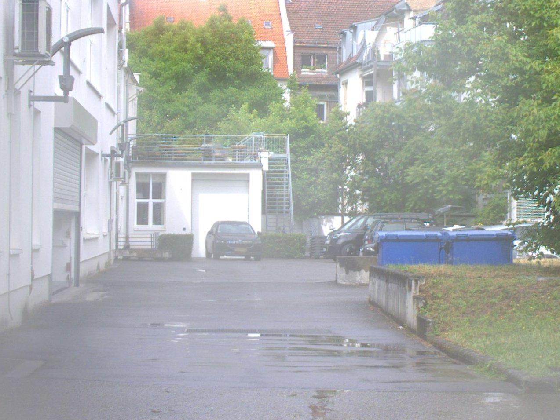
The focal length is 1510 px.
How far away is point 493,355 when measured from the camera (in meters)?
16.5

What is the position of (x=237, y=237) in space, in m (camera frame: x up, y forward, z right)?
(-1.04, 56.59, -1.58)

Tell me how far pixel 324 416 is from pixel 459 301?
10095 mm

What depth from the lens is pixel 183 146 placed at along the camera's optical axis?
2702 inches

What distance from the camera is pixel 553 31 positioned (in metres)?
23.4

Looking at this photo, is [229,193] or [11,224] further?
[229,193]

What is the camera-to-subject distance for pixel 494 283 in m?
21.6

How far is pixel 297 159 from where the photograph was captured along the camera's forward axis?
237 ft

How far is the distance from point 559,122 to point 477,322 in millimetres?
2833

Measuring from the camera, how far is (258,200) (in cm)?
6432

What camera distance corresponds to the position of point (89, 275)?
1338 inches

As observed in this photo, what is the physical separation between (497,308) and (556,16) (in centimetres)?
479

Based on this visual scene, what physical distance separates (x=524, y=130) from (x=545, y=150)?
1.02m

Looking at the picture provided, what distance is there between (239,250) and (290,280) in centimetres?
2213

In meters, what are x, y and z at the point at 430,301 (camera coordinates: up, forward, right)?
(-1.29, 21.36, 2.13)

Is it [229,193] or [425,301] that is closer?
[425,301]

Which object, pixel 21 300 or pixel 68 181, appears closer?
pixel 21 300

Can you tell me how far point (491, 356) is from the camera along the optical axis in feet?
53.5

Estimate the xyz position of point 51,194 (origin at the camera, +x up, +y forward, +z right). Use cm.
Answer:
(26, 2554, -388)

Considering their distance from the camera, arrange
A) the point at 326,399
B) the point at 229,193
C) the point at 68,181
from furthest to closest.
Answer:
the point at 229,193
the point at 68,181
the point at 326,399

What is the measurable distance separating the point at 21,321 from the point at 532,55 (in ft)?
26.8

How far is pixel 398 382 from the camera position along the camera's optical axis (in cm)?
1415

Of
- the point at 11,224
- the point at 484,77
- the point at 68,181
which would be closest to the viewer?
the point at 11,224
